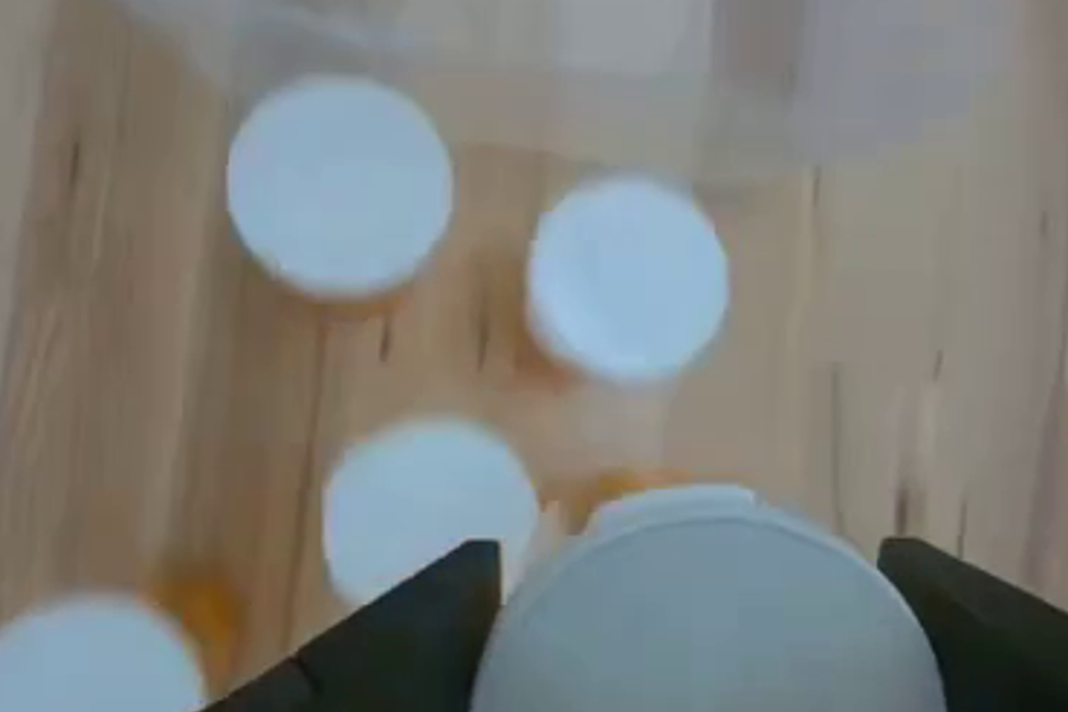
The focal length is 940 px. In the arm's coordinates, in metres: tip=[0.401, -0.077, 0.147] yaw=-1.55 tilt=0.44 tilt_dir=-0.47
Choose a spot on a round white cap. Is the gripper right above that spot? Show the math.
Round white cap: pixel (82, 681)
Where the gripper would land: (691, 571)
Gap right in the image: about -0.093 m
Gap up in the image: about -0.031 m
Image right, in the arm's axes = (cos(yaw), sin(yaw)) = (cos(-1.55), sin(-1.55)) = (0.021, -1.000)
Image up, in the arm's axes = (-sin(yaw), cos(yaw)) = (1.000, 0.021)
Move = gap right * image right + gap up * image up = -0.093 * (0.021, -1.000) + (-0.031) * (1.000, 0.021) = (-0.033, 0.092) m
Goal = tip + move = (0.401, -0.077) + (-0.033, 0.092) = (0.368, 0.015) m
Distance to move = sqrt((-0.033)^2 + 0.092^2) = 0.098 m
Lined up (within 0.02 m)? 0.098 >= 0.02, so no
